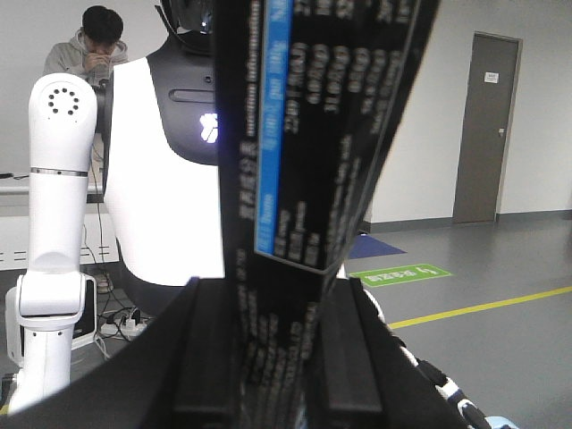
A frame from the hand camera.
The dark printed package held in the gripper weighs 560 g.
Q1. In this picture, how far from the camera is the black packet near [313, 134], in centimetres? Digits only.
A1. 6.5

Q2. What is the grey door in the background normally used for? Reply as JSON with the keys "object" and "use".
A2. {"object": "door", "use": "entering or leaving a room and closing it off"}

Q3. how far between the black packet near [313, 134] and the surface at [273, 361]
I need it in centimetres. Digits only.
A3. 5.3

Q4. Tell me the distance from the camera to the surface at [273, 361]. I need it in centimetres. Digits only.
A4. 9.3

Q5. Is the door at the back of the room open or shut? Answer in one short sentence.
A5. The door is shut.

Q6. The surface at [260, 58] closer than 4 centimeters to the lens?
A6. Nope.

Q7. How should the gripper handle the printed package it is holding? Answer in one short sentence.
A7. Hold it gently but firmly so that it doesn't slip or get crushed.

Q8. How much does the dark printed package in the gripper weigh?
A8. 560 g

